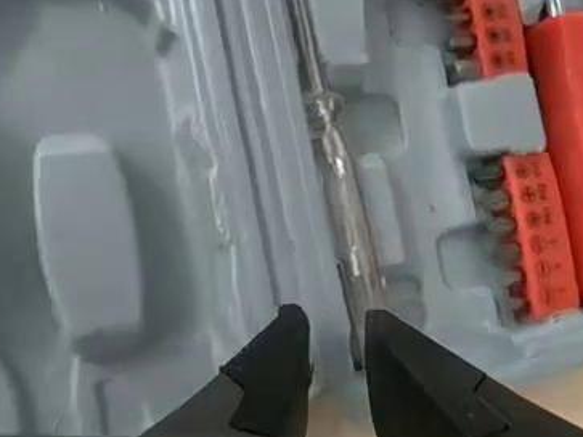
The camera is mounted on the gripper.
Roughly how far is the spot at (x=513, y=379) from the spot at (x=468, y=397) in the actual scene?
8.1 cm
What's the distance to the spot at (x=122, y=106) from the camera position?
12.7 cm
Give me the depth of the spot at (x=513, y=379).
13.7 cm
